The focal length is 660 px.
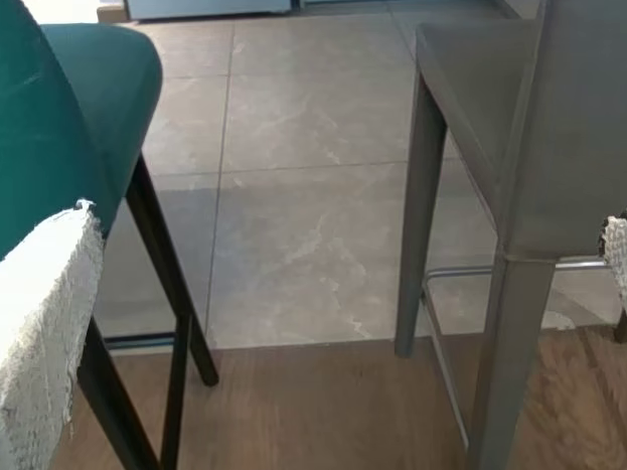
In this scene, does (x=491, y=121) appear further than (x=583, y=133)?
Yes

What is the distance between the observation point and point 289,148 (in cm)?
172.8

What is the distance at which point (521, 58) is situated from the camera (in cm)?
71.1

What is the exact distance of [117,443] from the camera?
634 mm

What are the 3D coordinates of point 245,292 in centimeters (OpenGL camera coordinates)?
(-13.4, -11.4, -128.8)

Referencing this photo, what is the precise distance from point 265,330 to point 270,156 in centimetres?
62.8

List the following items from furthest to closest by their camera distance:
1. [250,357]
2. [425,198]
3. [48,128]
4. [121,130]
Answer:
[250,357]
[425,198]
[121,130]
[48,128]

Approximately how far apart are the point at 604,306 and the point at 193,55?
61.87 inches

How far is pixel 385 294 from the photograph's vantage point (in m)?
1.272

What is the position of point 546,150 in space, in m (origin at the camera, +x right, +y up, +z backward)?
(0.161, 0.058, -0.457)

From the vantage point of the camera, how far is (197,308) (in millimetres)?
1257

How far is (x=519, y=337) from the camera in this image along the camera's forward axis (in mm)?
570

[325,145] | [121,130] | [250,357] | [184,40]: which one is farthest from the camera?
[184,40]

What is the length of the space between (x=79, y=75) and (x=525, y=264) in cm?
43.5

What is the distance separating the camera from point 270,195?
1.556 meters

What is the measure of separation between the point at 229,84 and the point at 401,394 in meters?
1.285

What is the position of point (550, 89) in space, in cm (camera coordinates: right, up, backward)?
(15.3, 9.4, -43.2)

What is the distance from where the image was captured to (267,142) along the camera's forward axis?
1.761m

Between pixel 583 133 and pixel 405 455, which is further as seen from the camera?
pixel 405 455

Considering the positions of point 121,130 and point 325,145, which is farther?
point 325,145

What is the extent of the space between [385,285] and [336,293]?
10.0 centimetres

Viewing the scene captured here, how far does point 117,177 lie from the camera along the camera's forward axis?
527 millimetres

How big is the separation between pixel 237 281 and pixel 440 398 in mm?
467
